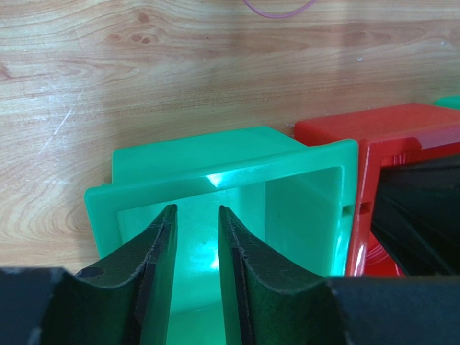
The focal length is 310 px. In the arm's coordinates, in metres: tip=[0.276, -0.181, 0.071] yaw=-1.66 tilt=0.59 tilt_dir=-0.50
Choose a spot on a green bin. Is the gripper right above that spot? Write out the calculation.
Green bin: at (205, 154)
Going straight down, the gripper lands at: (173, 173)
Error right in the image ≈ 0.009 m
Error up in the image ≈ 0.024 m
Image right, in the arm's axes = (cos(yaw), sin(yaw)) = (cos(-1.66), sin(-1.66)) = (-0.089, -0.996)
Image up, in the arm's axes = (-sin(yaw), cos(yaw)) = (0.996, -0.089)
Move = error right * image right + error up * image up = 0.009 * (-0.089, -0.996) + 0.024 * (0.996, -0.089) = (0.023, -0.011) m
Goal = tip + move = (0.276, -0.181) + (0.023, -0.011) = (0.299, -0.192) m
Distance to move = sqrt(0.023^2 + (-0.011)^2) = 0.025 m
Lined up (within 0.02 m)? 0.025 >= 0.02, so no
